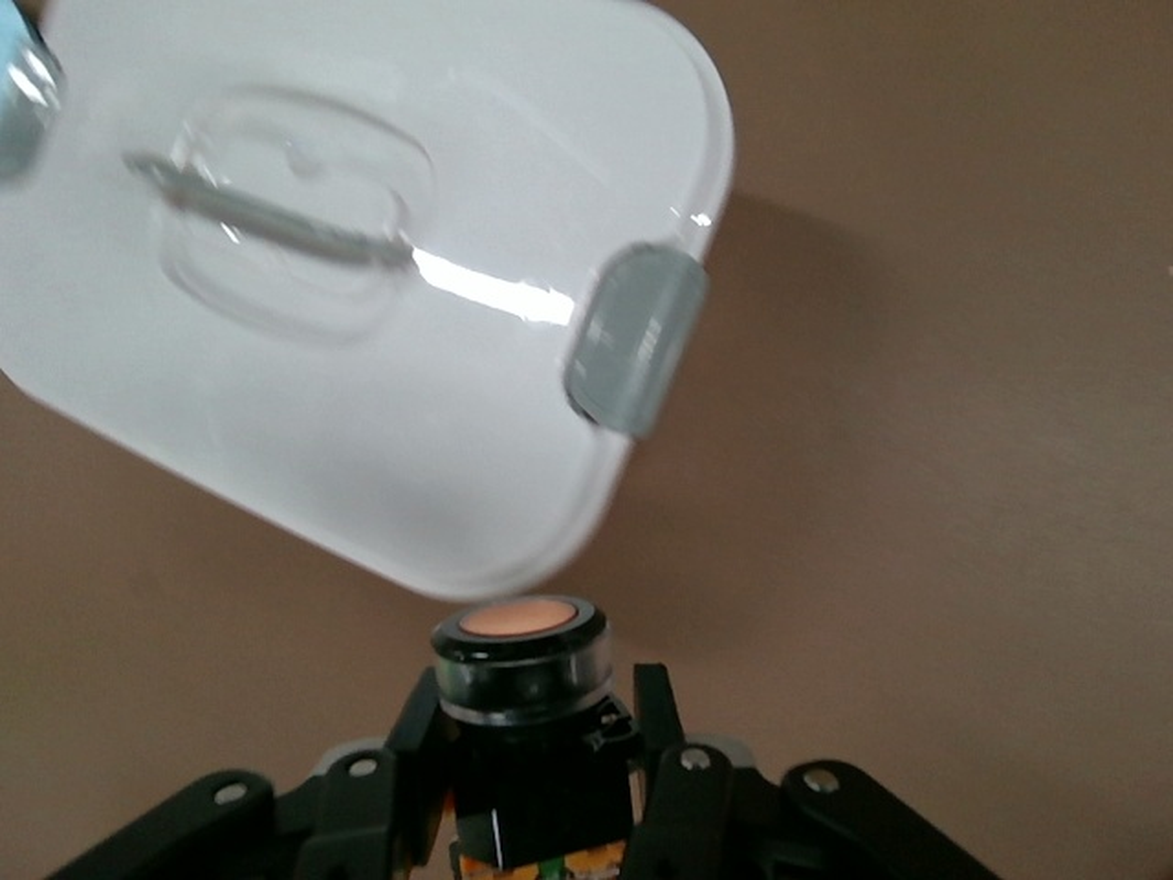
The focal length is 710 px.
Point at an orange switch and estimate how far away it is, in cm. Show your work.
Position in the image: (528, 682)
Edges: (437, 677), (611, 646)
Apparent size = sqrt((611 - 437)^2 + (677 - 646)^2) = 177 px
Physical size ≈ 3.3 cm
Distance from the camera = focal length * physical size / apparent size = 710 * 3.3 / 177 = 13.2 cm
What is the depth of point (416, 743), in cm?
12.6
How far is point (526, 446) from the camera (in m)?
0.258
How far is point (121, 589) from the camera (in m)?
0.491
